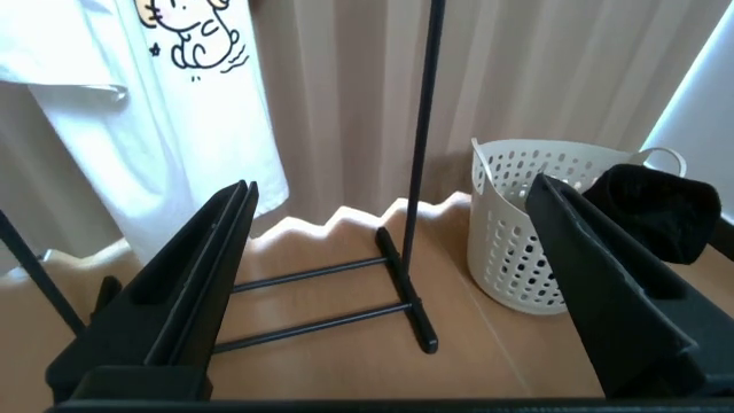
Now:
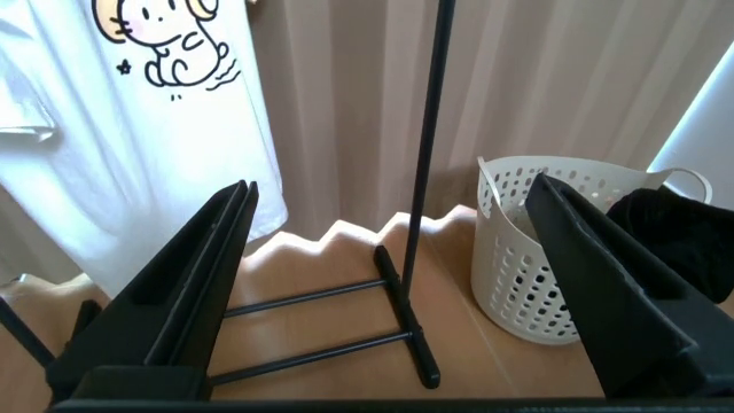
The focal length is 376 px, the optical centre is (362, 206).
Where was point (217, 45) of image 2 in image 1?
[230, 32]
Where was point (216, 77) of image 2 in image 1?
[229, 61]
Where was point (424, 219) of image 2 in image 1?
[423, 204]
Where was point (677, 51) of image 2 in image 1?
[661, 39]
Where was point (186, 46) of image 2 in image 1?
[204, 32]
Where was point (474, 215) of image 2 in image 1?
[470, 199]
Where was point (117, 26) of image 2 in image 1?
[150, 13]
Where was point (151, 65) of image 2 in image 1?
[177, 49]
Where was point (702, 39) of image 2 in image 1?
[685, 28]
